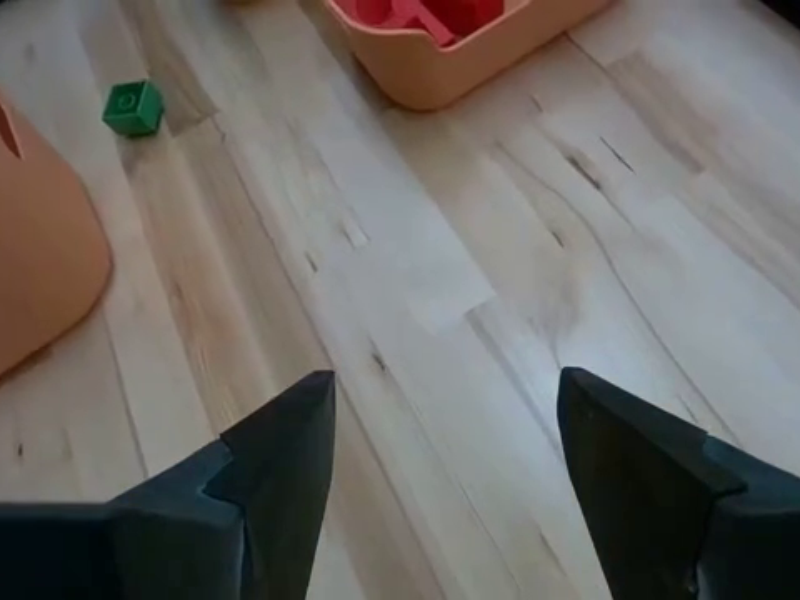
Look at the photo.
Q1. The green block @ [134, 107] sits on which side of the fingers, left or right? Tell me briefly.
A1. Easy: left.

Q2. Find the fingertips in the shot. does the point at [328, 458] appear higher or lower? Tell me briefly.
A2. The point at [328, 458] is lower in the shot.

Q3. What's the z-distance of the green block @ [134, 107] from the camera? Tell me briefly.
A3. Somewhere near 0.39 m.

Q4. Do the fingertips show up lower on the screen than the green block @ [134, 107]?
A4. Yes.

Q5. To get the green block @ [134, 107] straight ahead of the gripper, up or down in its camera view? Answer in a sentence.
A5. That's a move up.

